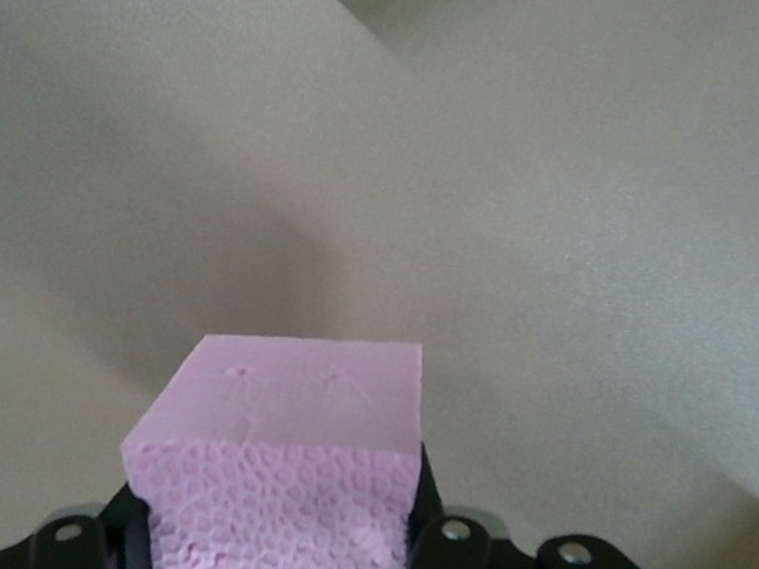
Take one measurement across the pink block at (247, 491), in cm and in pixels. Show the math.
Physical size ≈ 5.6 cm
Endpoints: (134, 491), (414, 491)
Apparent size = 414 − 134 = 280 px
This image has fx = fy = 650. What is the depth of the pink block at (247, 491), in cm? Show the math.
Depth = focal length × physical size / apparent size = 650 × 5.6 / 280 = 13.0 cm
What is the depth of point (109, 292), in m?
0.24
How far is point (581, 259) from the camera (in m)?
0.23
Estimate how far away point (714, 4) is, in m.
0.21
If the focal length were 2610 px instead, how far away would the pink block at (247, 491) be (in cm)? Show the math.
Depth = focal length × physical size / apparent size = 2610 × 5.6 / 280 = 52.2 cm
